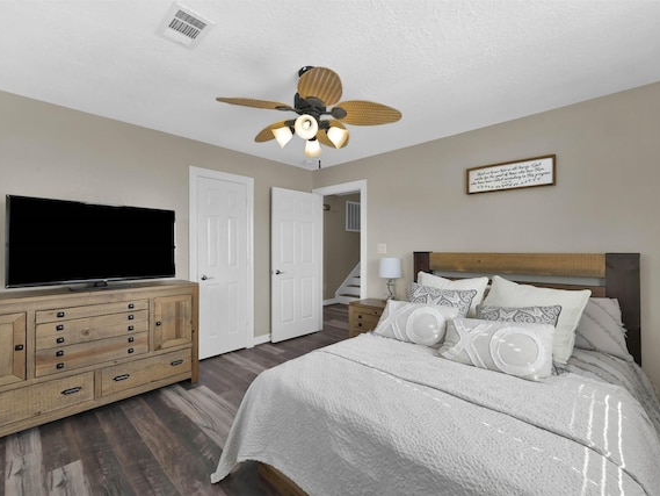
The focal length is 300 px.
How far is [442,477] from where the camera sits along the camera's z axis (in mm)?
991

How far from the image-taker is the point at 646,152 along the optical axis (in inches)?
83.9

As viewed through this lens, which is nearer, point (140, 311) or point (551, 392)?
point (551, 392)

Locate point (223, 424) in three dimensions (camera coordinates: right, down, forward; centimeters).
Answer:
(-78, 130, 226)

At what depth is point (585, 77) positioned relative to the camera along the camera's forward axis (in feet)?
6.77

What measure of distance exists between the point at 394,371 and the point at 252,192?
2974 millimetres

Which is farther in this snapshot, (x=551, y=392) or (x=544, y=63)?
(x=544, y=63)

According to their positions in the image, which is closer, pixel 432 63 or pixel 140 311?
pixel 432 63

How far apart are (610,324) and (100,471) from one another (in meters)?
3.34

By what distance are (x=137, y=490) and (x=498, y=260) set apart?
9.98 feet

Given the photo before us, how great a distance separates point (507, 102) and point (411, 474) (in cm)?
268

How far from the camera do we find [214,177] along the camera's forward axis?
3.59m

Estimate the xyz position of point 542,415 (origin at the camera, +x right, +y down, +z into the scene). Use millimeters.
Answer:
(855, 672, 1193)

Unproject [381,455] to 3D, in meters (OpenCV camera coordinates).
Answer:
(0.20, 0.79, 1.15)

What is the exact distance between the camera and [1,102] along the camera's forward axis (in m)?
2.42

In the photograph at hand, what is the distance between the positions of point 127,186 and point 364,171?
263cm

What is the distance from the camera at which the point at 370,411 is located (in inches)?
50.7

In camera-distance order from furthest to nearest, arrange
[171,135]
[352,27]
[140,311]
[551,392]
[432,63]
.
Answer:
[171,135] > [140,311] > [432,63] > [352,27] > [551,392]

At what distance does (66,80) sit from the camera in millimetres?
2271

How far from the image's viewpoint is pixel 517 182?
2701 mm

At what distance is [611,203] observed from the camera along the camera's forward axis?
89.1 inches

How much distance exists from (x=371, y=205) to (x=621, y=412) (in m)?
2.99

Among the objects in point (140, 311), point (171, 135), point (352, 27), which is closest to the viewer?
point (352, 27)
